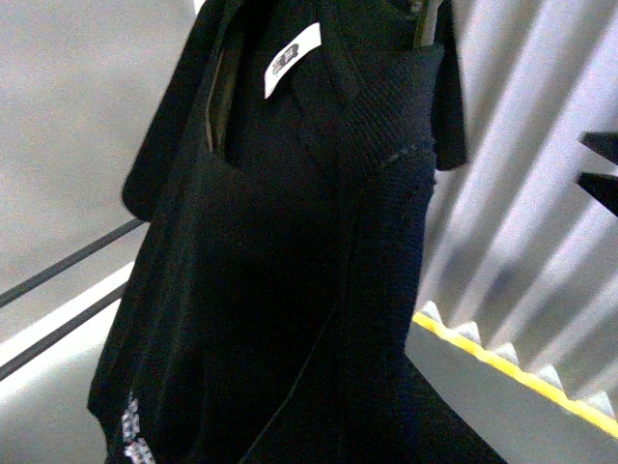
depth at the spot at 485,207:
114.4 centimetres
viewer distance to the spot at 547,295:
122.9 centimetres
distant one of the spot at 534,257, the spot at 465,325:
The spot at 465,325
